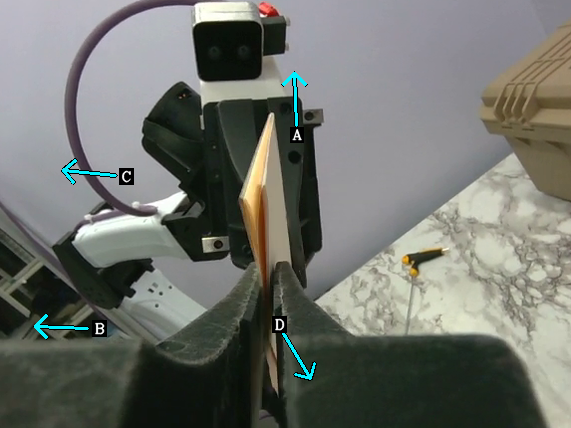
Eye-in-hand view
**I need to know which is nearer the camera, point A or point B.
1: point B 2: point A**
2

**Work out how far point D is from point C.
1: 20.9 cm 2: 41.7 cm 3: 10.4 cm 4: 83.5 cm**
4

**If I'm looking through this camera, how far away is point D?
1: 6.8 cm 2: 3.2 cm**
2

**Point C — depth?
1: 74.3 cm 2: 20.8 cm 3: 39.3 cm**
1

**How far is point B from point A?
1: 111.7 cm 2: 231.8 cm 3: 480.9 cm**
2

